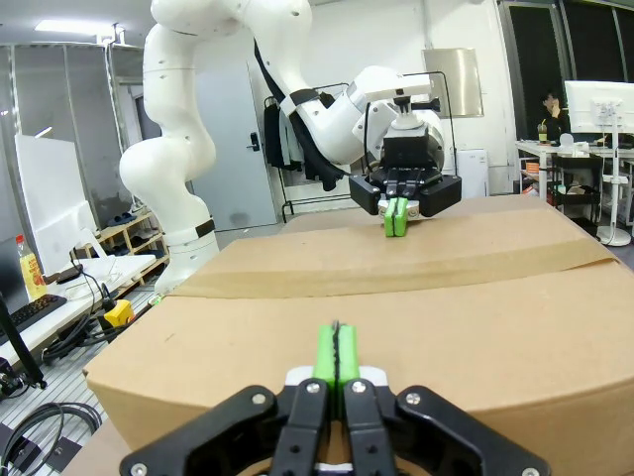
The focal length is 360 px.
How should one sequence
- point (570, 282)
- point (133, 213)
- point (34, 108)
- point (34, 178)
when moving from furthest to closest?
point (133, 213), point (34, 108), point (34, 178), point (570, 282)

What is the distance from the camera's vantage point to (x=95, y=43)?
2553mm

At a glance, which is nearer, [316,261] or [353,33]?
[316,261]

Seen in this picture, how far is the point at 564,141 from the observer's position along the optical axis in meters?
2.201

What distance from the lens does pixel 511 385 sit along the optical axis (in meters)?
0.115

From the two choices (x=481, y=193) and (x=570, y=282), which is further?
(x=481, y=193)

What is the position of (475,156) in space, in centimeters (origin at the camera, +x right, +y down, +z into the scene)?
(168.2, -95.8, 342.9)

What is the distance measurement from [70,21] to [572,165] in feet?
14.043

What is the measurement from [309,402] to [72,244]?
102.6cm

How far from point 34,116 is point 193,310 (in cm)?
303.7

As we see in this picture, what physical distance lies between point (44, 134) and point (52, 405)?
2.735 meters

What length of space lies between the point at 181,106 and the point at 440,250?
601 millimetres

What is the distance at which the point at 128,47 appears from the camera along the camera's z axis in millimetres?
2934

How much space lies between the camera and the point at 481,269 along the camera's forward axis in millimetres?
210

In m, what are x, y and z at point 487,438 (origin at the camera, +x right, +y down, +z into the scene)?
(0.045, 0.051, 0.076)

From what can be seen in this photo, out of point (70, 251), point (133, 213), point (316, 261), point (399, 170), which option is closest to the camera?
point (316, 261)

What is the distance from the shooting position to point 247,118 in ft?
12.124

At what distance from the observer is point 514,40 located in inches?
125.14

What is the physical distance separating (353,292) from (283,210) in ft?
13.515

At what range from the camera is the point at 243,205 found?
4111 millimetres

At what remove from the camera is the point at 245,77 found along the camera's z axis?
3535mm

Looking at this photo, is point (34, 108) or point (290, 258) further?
point (34, 108)

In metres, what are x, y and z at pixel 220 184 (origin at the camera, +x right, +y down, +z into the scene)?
(-1.153, -0.727, 4.057)
